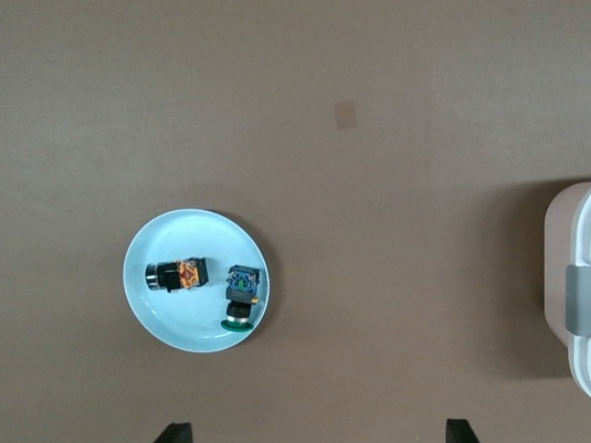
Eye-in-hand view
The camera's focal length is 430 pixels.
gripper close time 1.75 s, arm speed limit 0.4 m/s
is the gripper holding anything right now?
no, nothing between the fingers
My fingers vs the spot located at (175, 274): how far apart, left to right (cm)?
Approximately 20.1 centimetres left.
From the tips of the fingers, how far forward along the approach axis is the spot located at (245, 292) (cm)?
35.9 centimetres or so.
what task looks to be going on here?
probably sorting small parts between plate and container
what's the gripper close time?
The gripper close time is 1.75 s.
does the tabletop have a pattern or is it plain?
plain brown, one small darker patch
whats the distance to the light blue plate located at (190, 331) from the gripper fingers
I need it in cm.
The light blue plate located at (190, 331) is 44.6 centimetres away.
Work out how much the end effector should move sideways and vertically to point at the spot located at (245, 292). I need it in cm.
Jog 11.7 centimetres left and 0.1 centimetres up.
